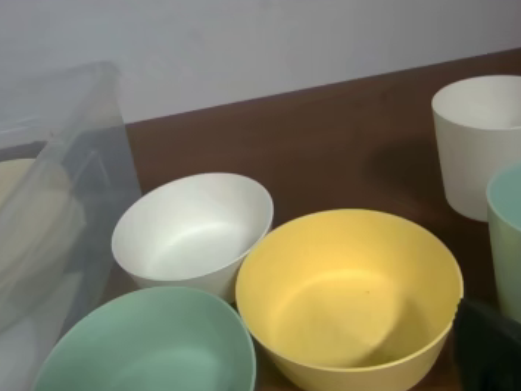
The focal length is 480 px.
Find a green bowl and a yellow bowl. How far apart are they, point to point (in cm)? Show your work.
Green bowl: at (150, 363), depth: about 29.6 cm
Yellow bowl: at (349, 281), depth: about 31.6 cm
Difference in the image plane: about 13.8 cm
Depth difference = 31.6 - 29.6 = 2.0 cm
Distance = sqrt(difference in the image plane^2 + depth difference^2) = sqrt(13.8^2 + 2.0^2) = 13.9 cm
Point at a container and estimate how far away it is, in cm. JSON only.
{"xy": [501, 110], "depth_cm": 34.2}
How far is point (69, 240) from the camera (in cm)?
33.6
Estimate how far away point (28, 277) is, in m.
0.282
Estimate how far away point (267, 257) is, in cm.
30.5
